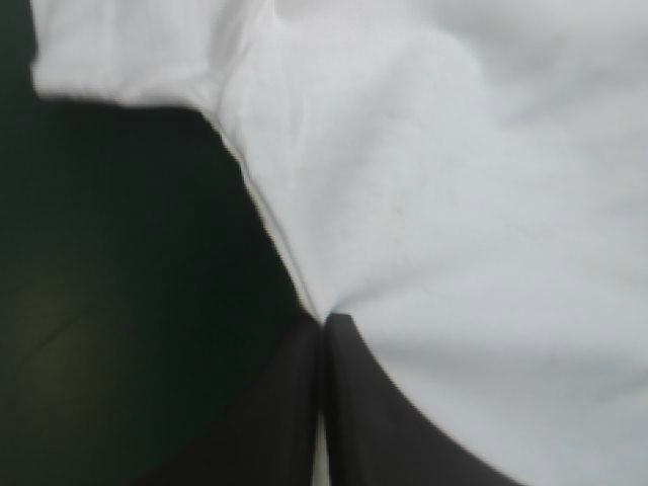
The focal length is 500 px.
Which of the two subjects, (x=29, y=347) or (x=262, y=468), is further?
(x=29, y=347)

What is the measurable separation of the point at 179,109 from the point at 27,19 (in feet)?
0.222

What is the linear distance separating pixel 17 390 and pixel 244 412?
0.590 feet

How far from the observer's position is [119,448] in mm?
215

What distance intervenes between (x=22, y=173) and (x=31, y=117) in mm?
23

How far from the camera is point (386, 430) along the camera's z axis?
7.1cm

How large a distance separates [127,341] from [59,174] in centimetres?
7.5

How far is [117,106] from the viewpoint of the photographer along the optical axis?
20.7cm

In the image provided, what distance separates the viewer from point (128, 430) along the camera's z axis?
0.707 feet

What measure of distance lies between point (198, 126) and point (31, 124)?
65mm

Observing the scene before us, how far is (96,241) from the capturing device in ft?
0.686

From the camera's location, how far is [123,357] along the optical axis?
0.214m

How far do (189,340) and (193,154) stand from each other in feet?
0.262

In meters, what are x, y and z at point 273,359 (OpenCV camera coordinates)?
(-0.009, 0.026, 0.094)

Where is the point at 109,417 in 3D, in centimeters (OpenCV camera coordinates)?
(-8.9, 8.5, 21.4)

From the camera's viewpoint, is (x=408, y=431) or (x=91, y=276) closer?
(x=408, y=431)

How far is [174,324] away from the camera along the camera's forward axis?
0.706 feet

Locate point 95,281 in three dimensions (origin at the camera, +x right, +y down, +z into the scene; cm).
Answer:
(-9.3, 2.7, 21.0)

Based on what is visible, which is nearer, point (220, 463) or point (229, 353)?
point (220, 463)

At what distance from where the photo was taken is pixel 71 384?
21.2cm

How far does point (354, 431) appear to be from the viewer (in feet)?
0.234
